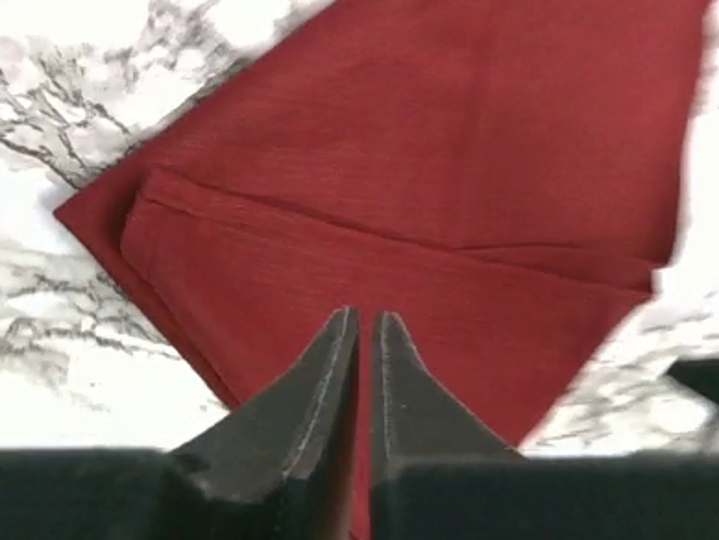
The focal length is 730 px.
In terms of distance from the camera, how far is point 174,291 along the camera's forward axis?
0.833 ft

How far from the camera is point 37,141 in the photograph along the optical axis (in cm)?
22.6

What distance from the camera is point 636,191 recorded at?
0.385 m

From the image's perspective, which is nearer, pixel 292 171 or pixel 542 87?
pixel 292 171

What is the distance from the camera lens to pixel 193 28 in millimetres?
242

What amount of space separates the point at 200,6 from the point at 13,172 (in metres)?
0.080

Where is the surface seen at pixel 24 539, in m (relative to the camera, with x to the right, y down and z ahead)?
(-0.015, 0.012, 0.033)

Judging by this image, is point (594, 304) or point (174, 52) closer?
point (174, 52)

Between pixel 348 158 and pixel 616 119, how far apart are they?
163 mm

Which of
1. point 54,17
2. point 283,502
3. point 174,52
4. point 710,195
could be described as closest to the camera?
point 283,502

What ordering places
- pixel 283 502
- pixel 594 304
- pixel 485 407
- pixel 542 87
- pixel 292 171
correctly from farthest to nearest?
1. pixel 594 304
2. pixel 485 407
3. pixel 542 87
4. pixel 292 171
5. pixel 283 502

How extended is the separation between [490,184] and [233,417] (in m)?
0.253

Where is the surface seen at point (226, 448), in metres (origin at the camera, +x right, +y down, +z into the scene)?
(-0.015, 0.020, 0.082)

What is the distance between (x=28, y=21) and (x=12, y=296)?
0.085m

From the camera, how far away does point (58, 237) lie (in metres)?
0.236

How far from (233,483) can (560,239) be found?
0.319 metres

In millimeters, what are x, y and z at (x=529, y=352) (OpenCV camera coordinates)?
(87, 42, 369)

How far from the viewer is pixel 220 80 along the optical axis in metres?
0.252

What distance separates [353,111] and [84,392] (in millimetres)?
140

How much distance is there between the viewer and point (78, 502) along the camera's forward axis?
35 millimetres

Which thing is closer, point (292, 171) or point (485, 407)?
point (292, 171)

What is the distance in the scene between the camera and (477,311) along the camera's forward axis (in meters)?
0.342

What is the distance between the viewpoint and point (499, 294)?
1.139ft
